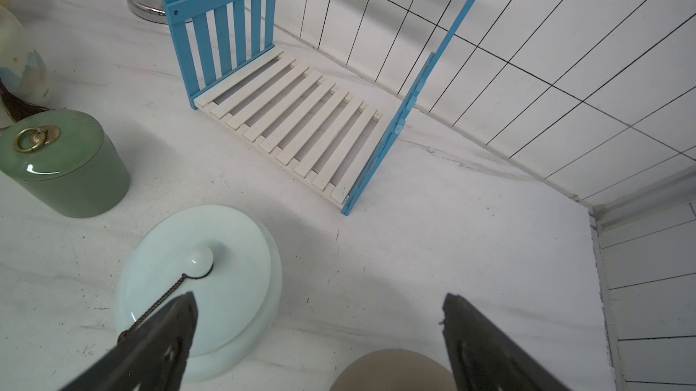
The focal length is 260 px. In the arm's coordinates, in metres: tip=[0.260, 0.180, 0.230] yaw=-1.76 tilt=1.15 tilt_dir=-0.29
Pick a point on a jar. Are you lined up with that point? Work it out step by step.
Jar: pixel (29, 81)
Where the gripper would land, going straight down: (273, 357)
Error right in the picture ≈ -0.334 m
Error up in the picture ≈ 0.247 m
Picture right, in the arm's axes = (cos(yaw), sin(yaw)) = (cos(-1.76), sin(-1.76)) = (-0.188, -0.982)
Picture up, in the arm's axes = (-sin(yaw), cos(yaw)) = (0.982, -0.188)
Move = error right · picture right + error up · picture up = -0.334 · (-0.188, -0.982) + 0.247 · (0.982, -0.188) = (0.305, 0.282) m
Goal = tip + move = (0.260, 0.180) + (0.305, 0.282) = (0.565, 0.462) m
Distance to move = √(0.305² + 0.282²) = 0.415 m
Lined up (within 0.02 m)? 0.415 ≥ 0.02, so no
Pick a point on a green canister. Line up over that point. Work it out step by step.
Green canister: pixel (54, 151)
Where the gripper would land, going straight down: (273, 357)
Error right in the picture ≈ -0.226 m
Error up in the picture ≈ 0.135 m
Picture right, in the arm's axes = (cos(yaw), sin(yaw)) = (cos(-1.76), sin(-1.76)) = (-0.188, -0.982)
Picture up, in the arm's axes = (-sin(yaw), cos(yaw)) = (0.982, -0.188)
Move = error right · picture right + error up · picture up = -0.226 · (-0.188, -0.982) + 0.135 · (0.982, -0.188) = (0.175, 0.197) m
Goal = tip + move = (0.260, 0.180) + (0.175, 0.197) = (0.435, 0.377) m
Distance to move = √(0.175² + 0.197²) = 0.264 m
Lined up already (within 0.02 m)? 0.264 ≥ 0.02, so no
